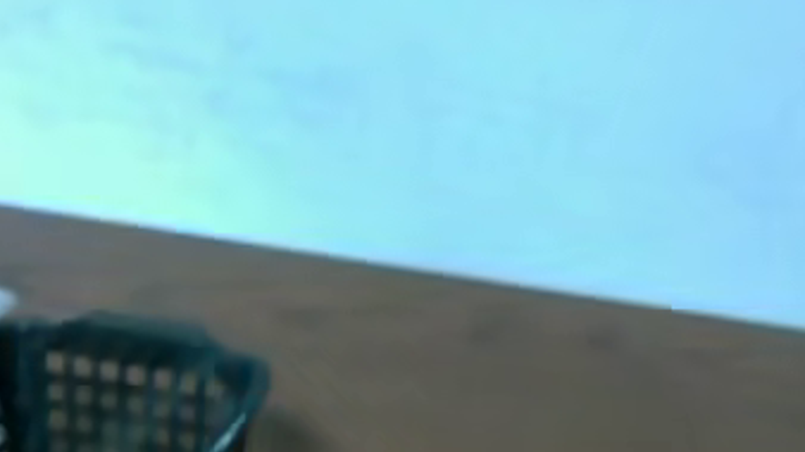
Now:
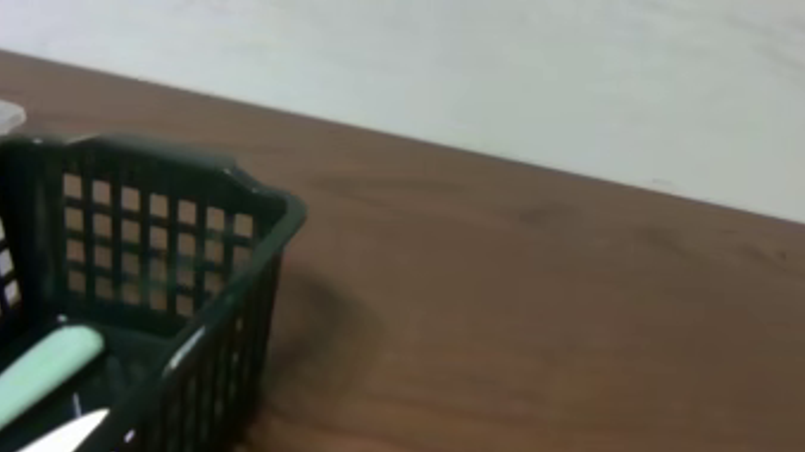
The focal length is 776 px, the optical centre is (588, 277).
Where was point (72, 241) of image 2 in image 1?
[55, 411]
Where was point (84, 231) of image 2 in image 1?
[66, 401]
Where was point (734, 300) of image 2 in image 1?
[680, 405]
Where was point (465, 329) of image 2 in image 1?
out of view
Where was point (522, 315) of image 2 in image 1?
[480, 437]
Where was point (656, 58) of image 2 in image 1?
[596, 178]
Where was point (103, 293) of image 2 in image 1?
out of view
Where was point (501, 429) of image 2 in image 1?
out of view
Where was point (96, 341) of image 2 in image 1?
out of view
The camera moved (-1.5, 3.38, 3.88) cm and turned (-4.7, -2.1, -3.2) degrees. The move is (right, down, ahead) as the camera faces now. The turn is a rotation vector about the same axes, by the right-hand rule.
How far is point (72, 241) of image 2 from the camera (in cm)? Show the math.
In image 1: (55, 411)
Lens distortion: small
Corrected for the turn = (55, 411) rotated by (4.7, 2.1, 3.2) degrees = (96, 316)
Parallax in y = 316 - 241 = 75 px
Pixels from centre = 316 - 277 = 39 px
Depth = (focal length × move down - pixels from centre × move ahead) / parallax = (776 × 3.38 - 39 × 3.88) / 75 = (2622.88 - 151.32) / 75 = 2471.56 / 75 = 33.0 cm
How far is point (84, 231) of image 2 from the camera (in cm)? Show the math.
In image 1: (66, 401)
Lens distortion: small
Corrected for the turn = (66, 401) rotated by (4.7, 2.1, 3.2) degrees = (106, 307)
Parallax in y = 307 - 231 = 76 px
Pixels from centre = 307 - 277 = 30 px
Depth = (focal length × move down - pixels from centre × move ahead) / parallax = (776 × 3.38 - 30 × 3.88) / 76 = (2622.88 - 116.4) / 76 = 2506.48 / 76 = 33.0 cm
